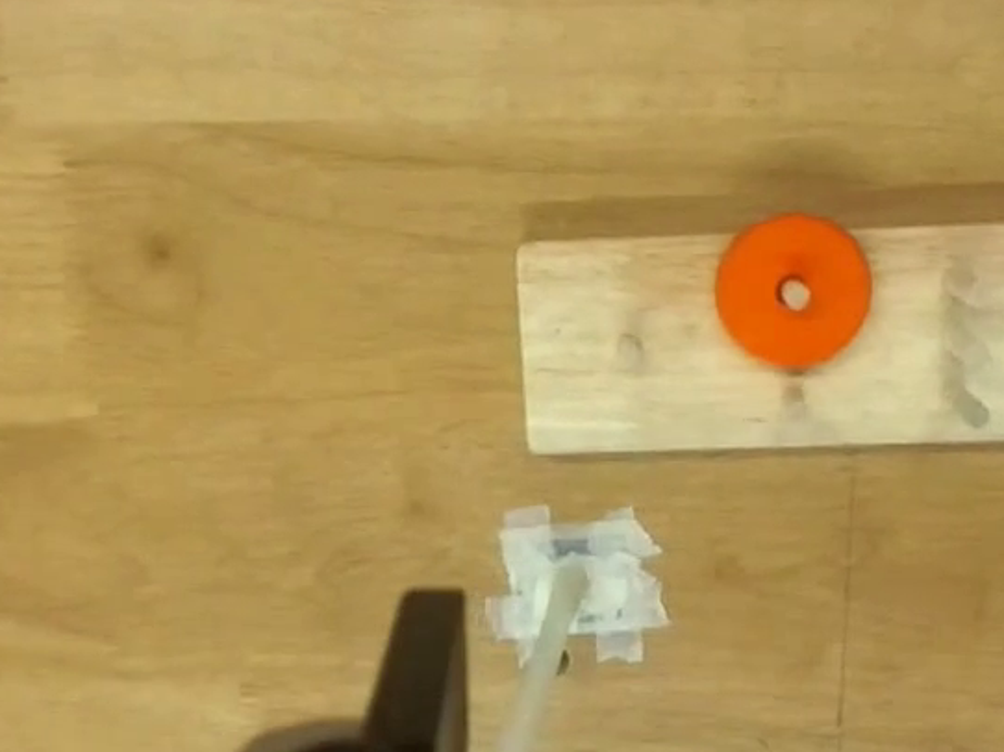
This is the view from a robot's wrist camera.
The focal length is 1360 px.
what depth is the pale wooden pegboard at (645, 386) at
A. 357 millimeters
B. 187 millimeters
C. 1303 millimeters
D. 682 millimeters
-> A.
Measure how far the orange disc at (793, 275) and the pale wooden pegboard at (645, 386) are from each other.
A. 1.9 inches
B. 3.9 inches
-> A.
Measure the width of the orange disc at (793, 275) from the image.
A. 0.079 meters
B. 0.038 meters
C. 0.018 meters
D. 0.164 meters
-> B.
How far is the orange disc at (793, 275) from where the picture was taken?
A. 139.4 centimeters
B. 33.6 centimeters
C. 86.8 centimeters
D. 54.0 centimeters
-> B.
